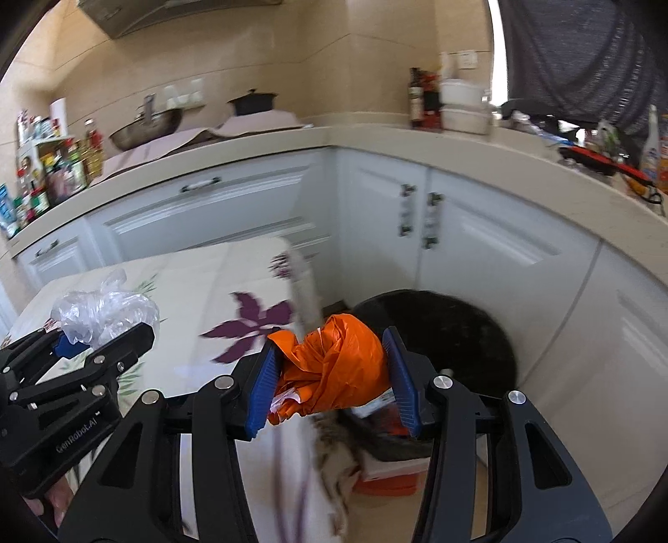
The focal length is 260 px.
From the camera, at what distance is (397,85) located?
0.77 metres

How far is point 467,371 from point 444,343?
0.07m

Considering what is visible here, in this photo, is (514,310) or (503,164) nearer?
(503,164)

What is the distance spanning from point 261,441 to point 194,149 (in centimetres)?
67.4

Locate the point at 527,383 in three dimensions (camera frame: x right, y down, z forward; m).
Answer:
(0.353, 0.209, 0.341)

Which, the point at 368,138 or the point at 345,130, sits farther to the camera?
the point at 345,130

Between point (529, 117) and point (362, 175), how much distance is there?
1.975 feet

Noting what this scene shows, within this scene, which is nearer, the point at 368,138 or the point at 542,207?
the point at 542,207

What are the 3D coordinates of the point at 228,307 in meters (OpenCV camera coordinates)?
(-0.133, 0.046, 0.302)

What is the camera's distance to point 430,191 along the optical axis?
46.4 cm

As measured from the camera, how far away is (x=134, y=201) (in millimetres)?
539

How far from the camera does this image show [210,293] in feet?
1.07

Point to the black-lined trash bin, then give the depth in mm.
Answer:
(472,334), 376 mm

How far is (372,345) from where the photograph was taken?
0.10 m

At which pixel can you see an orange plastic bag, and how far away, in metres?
[334, 364], 0.092 metres

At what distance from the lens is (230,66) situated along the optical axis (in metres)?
0.84

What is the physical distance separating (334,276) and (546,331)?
79.4 centimetres

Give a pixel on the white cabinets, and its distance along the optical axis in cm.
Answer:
(493, 259), 37.8 cm

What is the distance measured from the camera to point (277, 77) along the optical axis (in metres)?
0.97

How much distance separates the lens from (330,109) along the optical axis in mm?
895
